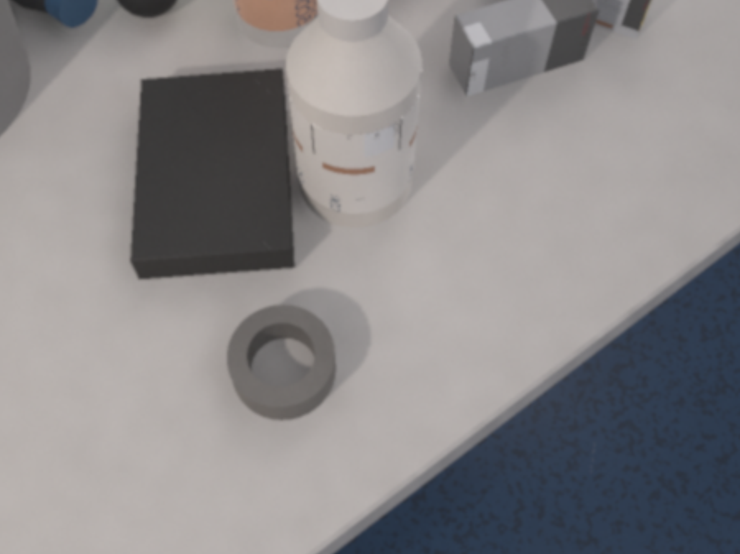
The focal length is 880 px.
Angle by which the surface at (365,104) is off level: 57 degrees
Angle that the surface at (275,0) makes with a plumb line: 0 degrees
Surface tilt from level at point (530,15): 0 degrees
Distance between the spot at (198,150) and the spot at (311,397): 150 mm
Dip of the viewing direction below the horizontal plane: 63 degrees
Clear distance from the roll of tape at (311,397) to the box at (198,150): 29 mm
